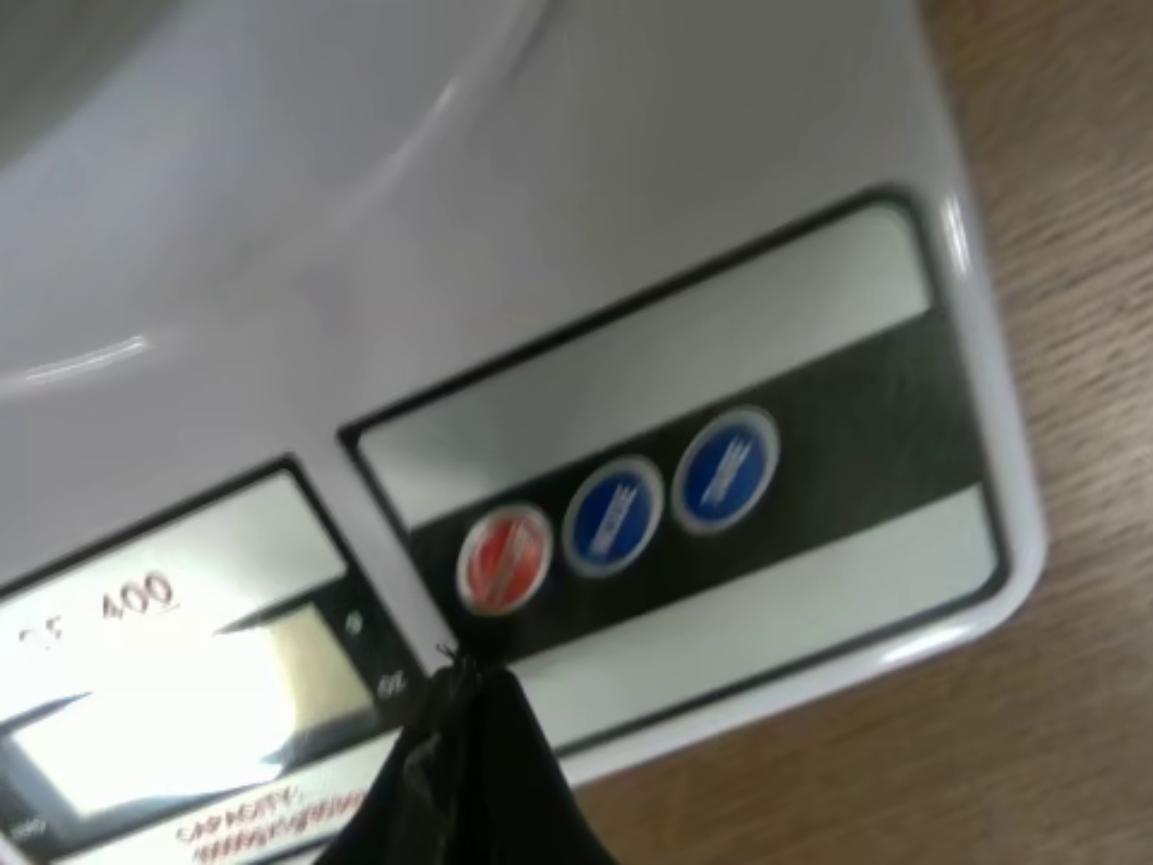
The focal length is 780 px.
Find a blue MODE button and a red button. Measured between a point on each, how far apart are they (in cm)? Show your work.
Blue MODE button: pixel (724, 472), depth ≈ 9.2 cm
Red button: pixel (505, 551), depth ≈ 9.6 cm
Difference in the image plane ≈ 2.8 cm
Depth difference = 9.6 − 9.2 = 0.4 cm
Total distance = √(difference in the image plane² + depth difference²) = √(2.8² + 0.4²) = 2.8 cm
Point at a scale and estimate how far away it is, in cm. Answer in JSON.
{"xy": [320, 337], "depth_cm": 8.7}
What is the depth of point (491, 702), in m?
0.083
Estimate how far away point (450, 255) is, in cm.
8.4
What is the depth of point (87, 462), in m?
0.092
